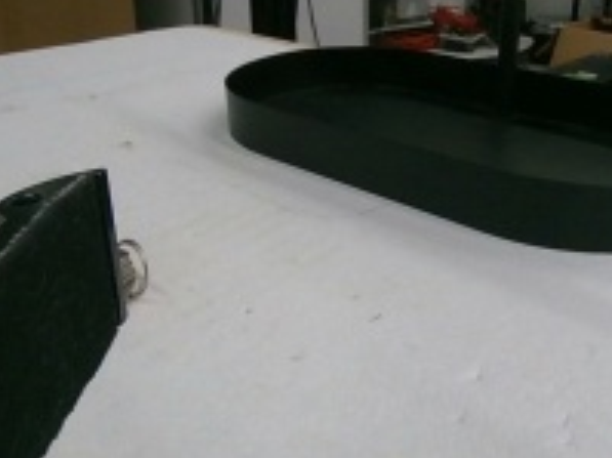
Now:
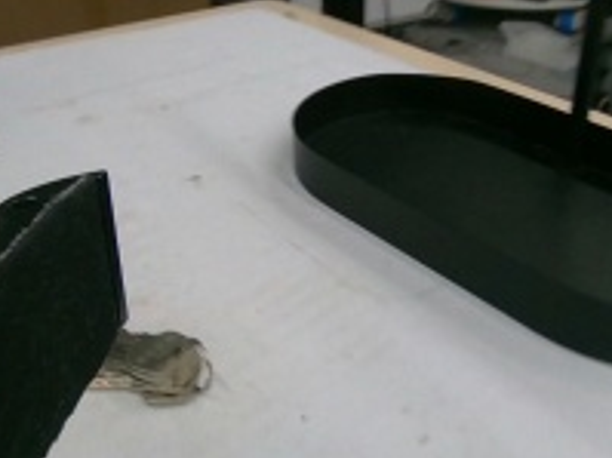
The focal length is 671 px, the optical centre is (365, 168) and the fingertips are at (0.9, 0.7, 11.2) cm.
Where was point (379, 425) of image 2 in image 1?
[329, 310]
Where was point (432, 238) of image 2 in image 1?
[372, 160]
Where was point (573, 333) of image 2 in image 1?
[520, 228]
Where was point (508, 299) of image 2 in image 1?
[455, 208]
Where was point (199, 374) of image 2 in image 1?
[132, 283]
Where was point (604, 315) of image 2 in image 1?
[548, 197]
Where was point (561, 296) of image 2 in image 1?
[504, 187]
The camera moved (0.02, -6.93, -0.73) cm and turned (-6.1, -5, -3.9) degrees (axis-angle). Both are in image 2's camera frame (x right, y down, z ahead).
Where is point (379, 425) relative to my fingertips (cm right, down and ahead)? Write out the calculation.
In image 1: (329, 310)
Lens distortion: small
Corrected for the turn = (329, 310) rotated by (6.1, 5, 3.9) degrees = (381, 236)
Shift in y = 236 - 425 = -189 px
Pixels from centre = 236 - 168 = 68 px
Depth = (focal length * move down - pixels from centre * move ahead) / shift = (671 * (-6.93) - 68 * (-0.73)) / (-189) = (-4650.03 - (-49.64)) / (-189) = -4600.39 / (-189) = 24.3 cm
Right of the camera = (x - centre x) * depth / focal length = (379 - 365) * 24.3 / 671 = 0.5 cm
Down from the camera = (y - centre y) * depth / focal length = (425 - 168) * 24.3 / 671 = 9.3 cm
Offset = (right, down, depth) - fingertips = (0.5, 9.3, 24.3) - (0.9, 0.7, 11.2) = (-0.4, 8.6, 13.1) cm
Between the fingers? no
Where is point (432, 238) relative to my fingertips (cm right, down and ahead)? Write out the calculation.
In image 1: (372, 160)
Lens distortion: small
Corrected for the turn = (372, 160) rotated by (6.1, 5, 3.9) degrees = (434, 91)
Shift in y = 91 - 238 = -147 px
Pixels from centre = 91 - 168 = -77 px
Depth = (focal length * move down - pixels from centre * move ahead) / shift = (671 * (-6.93) - (-77) * (-0.73)) / (-147) = (-4650.03 - 56.21) / (-147) = -4706.24 / (-147) = 32.0 cm
Right of the camera = (x - centre x) * depth / focal length = (432 - 365) * 32.0 / 671 = 3.2 cm
Down from the camera = (y - centre y) * depth / focal length = (238 - 168) * 32.0 / 671 = 3.3 cm
Offset = (right, down, depth) - fingertips = (3.2, 3.3, 32.0) - (0.9, 0.7, 11.2) = (2.3, 2.6, 20.8) cm
Between the fingers? no
